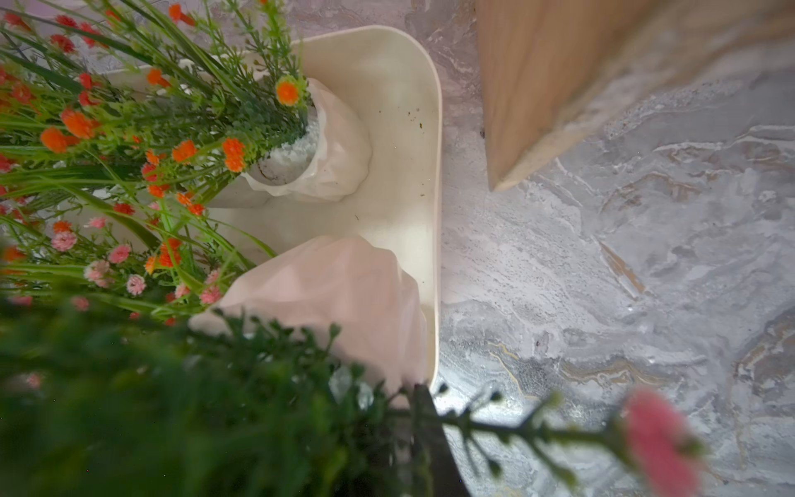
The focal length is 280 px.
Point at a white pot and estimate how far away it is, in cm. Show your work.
Pixel: (335, 173)
Opposite edges: (288, 197), (350, 108)
Size in pixels = sqrt((350 - 288)**2 + (197 - 108)**2) = 108 px
Actual size ~ 8.1 cm
Depth = focal length * actual size / size in pixels = 280 * 8.1 / 108 = 21.0 cm
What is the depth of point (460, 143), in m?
0.246
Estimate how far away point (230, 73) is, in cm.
14.6
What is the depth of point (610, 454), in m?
0.237
